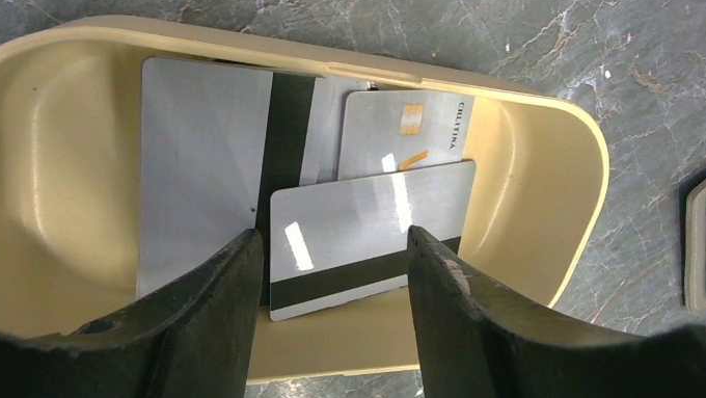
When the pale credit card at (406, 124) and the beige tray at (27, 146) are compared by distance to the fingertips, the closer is the pale credit card.
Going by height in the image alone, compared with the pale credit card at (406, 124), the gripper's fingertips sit lower.
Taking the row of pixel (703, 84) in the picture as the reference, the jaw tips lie below it.
